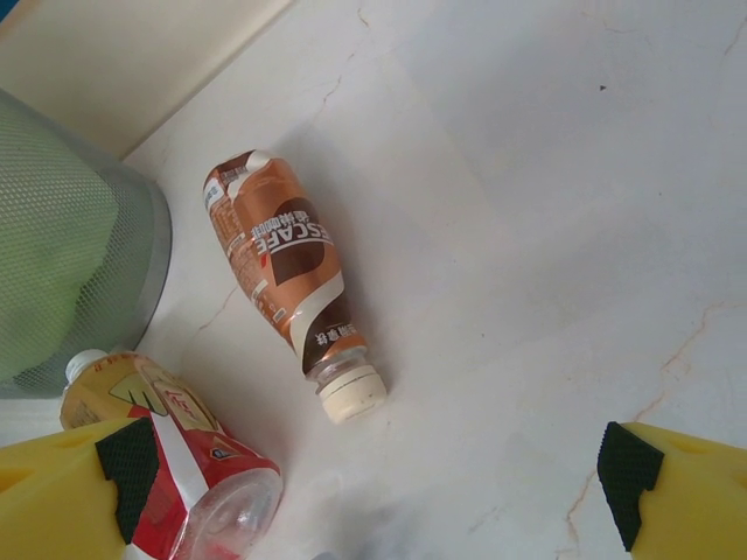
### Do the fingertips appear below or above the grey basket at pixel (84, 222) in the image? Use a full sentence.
In the image, the fingertips are below the grey basket at pixel (84, 222).

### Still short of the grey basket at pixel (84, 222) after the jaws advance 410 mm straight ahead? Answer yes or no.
no

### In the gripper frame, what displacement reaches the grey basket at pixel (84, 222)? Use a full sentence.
In the end effector's own frame, reaching the grey basket at pixel (84, 222) takes a move of 0.196 m to the left, 0.030 m down and 0.220 m forward.

